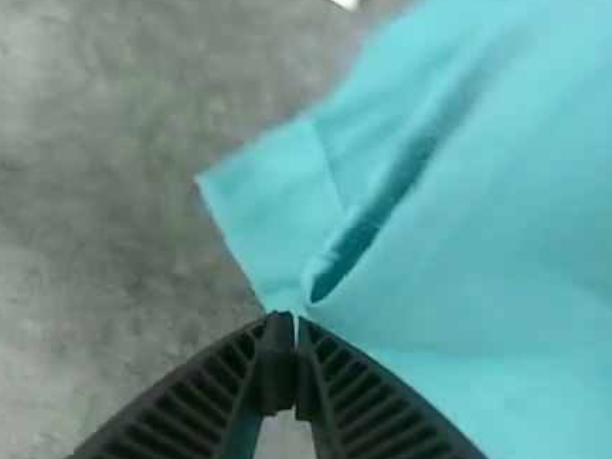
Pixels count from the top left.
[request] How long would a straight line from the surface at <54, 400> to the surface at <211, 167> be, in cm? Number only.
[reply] 10.2
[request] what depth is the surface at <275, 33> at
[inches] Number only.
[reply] 8.4
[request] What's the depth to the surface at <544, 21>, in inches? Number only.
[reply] 8.0
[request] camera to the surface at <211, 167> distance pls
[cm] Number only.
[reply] 22.1
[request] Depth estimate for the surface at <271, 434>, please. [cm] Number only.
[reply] 23.2
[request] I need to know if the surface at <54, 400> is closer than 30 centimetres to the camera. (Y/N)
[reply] Y
